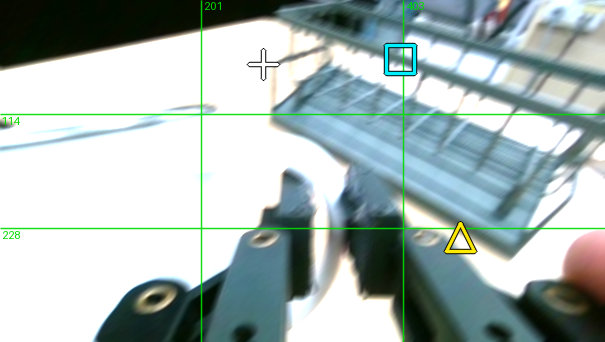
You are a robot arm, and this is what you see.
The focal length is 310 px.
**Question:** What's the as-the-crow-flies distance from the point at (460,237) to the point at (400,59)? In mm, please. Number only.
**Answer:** 130

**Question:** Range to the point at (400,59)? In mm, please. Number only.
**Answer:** 198

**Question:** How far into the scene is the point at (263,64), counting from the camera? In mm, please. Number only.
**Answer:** 422

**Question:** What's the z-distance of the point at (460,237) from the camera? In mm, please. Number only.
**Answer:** 219

